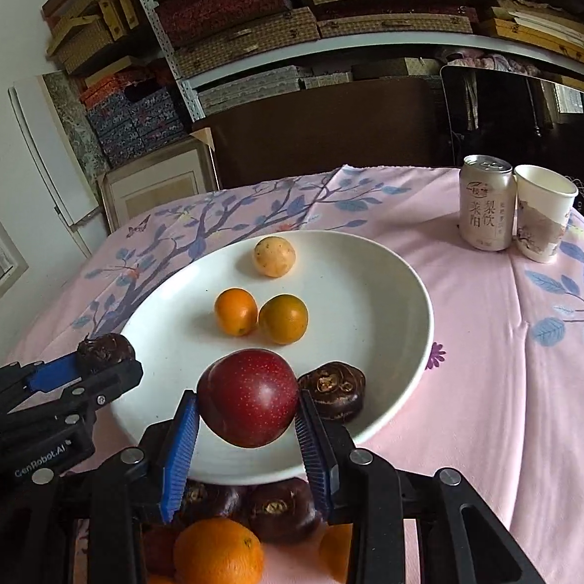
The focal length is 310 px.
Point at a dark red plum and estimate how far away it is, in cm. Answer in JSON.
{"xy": [249, 397], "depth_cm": 10.7}
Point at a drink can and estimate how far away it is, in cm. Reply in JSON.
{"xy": [486, 201], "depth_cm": 20.8}
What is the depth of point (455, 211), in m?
0.300
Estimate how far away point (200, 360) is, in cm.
25.5
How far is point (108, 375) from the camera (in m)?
0.160
